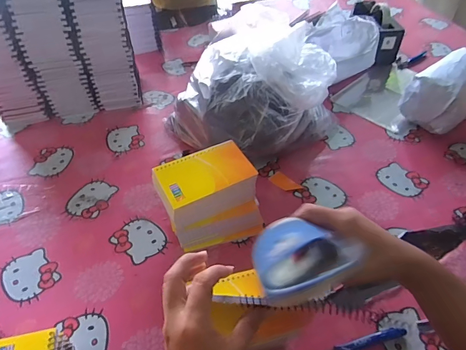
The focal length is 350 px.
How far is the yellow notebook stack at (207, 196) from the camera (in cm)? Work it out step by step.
Endpoints: (164, 207), (258, 173)
Actual size: about 15.2 cm
Size in the image = sqrt((258 - 164)^2 + (207 - 173)^2) = 100 px
Distance = focal length * actual size / size in the image = 350 * 15.2 / 100 = 53.2 cm
